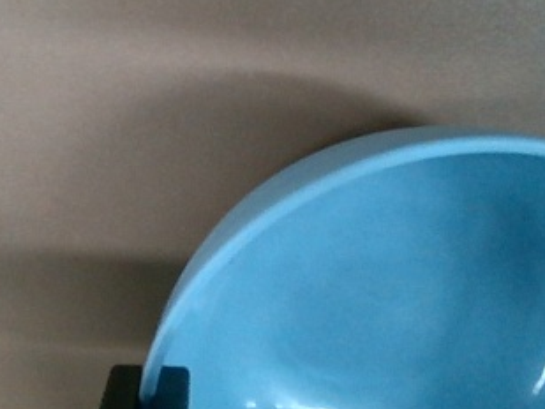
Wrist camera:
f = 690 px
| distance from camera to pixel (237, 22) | 16.9 cm |
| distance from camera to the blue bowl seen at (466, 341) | 20.6 cm |
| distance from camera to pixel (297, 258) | 19.1 cm |
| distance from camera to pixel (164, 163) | 18.2 cm |
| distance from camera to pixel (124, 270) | 19.4 cm |
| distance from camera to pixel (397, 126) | 18.5 cm |
